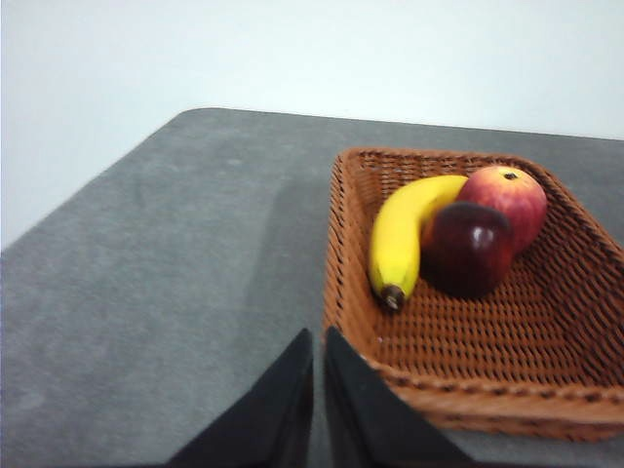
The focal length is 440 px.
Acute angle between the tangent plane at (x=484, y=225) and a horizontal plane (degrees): 28
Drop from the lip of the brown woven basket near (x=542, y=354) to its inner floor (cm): 5.3
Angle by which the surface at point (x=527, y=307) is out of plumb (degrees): 88
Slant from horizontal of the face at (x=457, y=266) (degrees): 84
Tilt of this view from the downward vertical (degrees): 58
